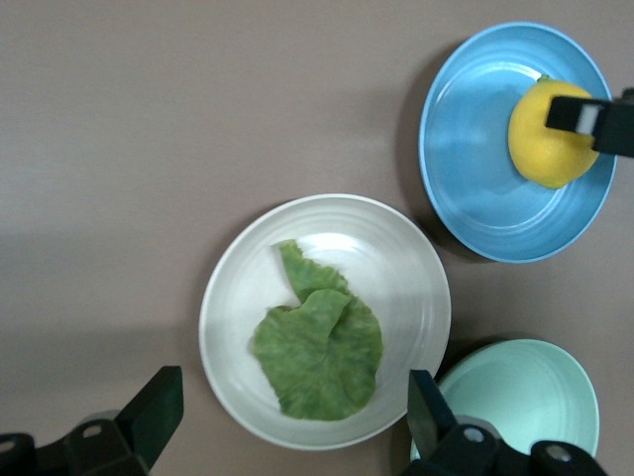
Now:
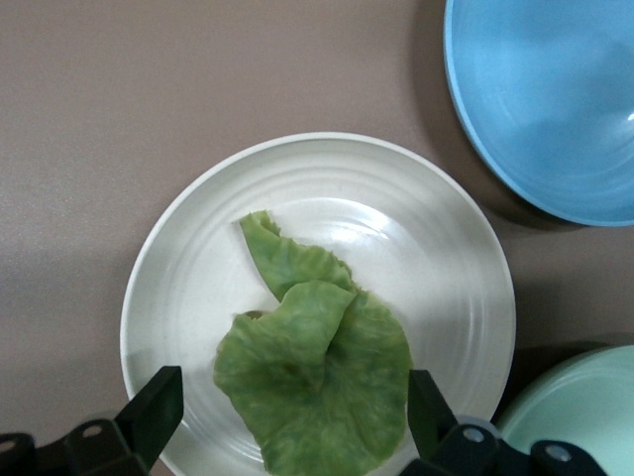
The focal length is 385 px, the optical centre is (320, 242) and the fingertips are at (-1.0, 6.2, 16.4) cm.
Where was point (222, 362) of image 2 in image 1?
[258, 339]
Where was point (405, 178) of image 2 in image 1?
[388, 225]
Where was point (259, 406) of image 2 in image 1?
[281, 369]
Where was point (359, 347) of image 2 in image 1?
[349, 333]
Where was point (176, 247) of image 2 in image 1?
[236, 261]
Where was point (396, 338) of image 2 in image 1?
[374, 328]
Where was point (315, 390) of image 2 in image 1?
[319, 360]
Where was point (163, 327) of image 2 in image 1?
[222, 314]
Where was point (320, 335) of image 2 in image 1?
[326, 324]
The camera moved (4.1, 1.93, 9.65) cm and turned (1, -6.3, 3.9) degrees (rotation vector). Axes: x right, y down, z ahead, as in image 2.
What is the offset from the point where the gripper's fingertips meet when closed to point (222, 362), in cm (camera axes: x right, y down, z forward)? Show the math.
In image 1: (258, 339)
Lens distortion: small
Without the rotation = (258, 339) rotated by (-1, 6.3, -3.9) degrees = (308, 348)
Disparity in x = 308 - 222 = 86 px
Pixels from centre = 308 - 320 = -12 px
Depth = (focal length * move right - pixels from centre * move ahead) / disparity = (385 * 4.1 - (-12) * 9.65) / 86 = (1578.5 - (-115.8)) / 86 = 1694.3 / 86 = 19.7 cm
Right of the camera = (x - centre x) * depth / focal length = (222 - 320) * 19.7 / 385 = -5.0 cm
Down from the camera = (y - centre y) * depth / focal length = (362 - 242) * 19.7 / 385 = 6.1 cm
Offset = (right, down, depth) - fingertips = (-5.0, 6.1, 19.7) - (-1.0, 6.2, 16.4) = (-4.0, -0.1, 3.3) cm
Between the fingers? no
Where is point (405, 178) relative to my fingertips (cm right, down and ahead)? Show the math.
In image 1: (388, 225)
Lens distortion: small
Without the rotation = (388, 225) rotated by (-1, 6.3, -3.9) degrees = (431, 225)
Disparity in y = 225 - 178 = 47 px
Pixels from centre = 225 - 242 = -17 px
Depth = (focal length * move down - pixels from centre * move ahead) / disparity = (385 * 1.93 - (-17) * 9.65) / 47 = (743.05 - (-164.05)) / 47 = 907.1 / 47 = 19.3 cm
Right of the camera = (x - centre x) * depth / focal length = (405 - 320) * 19.3 / 385 = 4.3 cm
Down from the camera = (y - centre y) * depth / focal length = (178 - 242) * 19.3 / 385 = -3.2 cm
Offset = (right, down, depth) - fingertips = (4.3, -3.2, 19.3) - (-1.0, 6.2, 16.4) = (5.3, -9.4, 2.9) cm
Between the fingers? no
